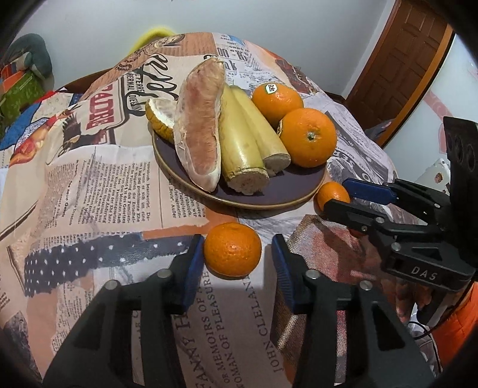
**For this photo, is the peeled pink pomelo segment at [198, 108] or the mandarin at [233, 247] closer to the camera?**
The mandarin, I think.

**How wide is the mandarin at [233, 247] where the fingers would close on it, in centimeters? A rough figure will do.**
Maybe 4 cm.

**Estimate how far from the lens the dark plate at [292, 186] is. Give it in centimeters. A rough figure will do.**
It's about 17 cm away.

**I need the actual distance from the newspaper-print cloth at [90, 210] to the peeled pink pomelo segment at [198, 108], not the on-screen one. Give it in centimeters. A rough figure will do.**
Approximately 12 cm.

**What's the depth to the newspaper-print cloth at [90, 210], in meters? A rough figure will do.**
0.11 m from the camera.

